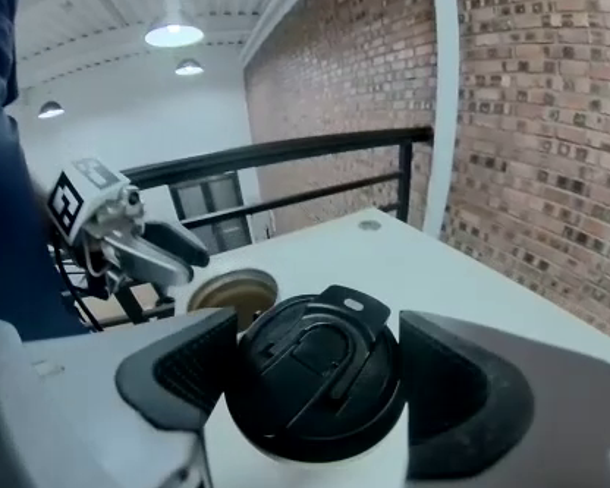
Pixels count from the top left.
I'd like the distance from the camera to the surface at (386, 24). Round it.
It's roughly 81cm from the lens.
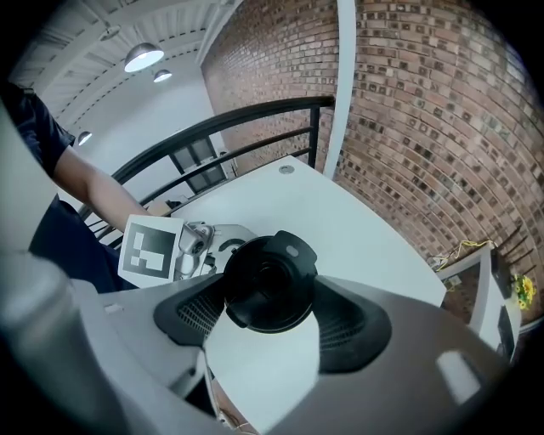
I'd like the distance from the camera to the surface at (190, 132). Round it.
It's roughly 48cm from the lens.
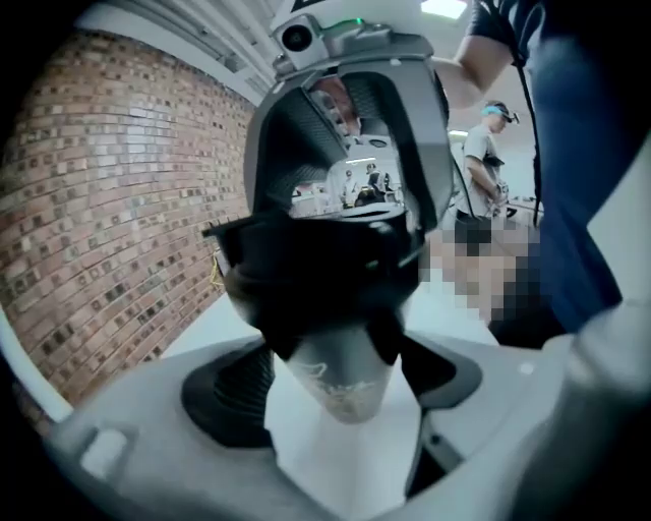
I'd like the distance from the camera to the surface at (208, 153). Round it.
It's roughly 81cm from the lens.
